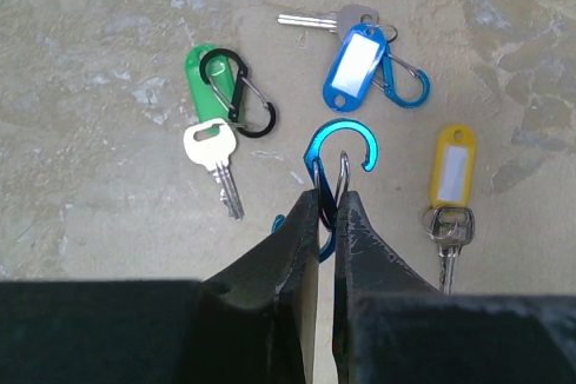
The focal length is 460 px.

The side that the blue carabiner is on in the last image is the right.
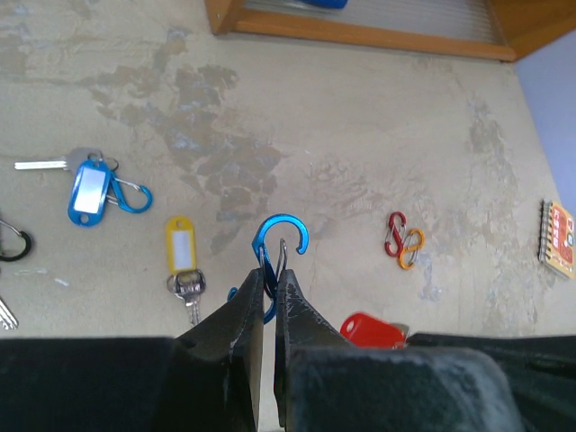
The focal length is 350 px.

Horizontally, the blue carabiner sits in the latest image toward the left.
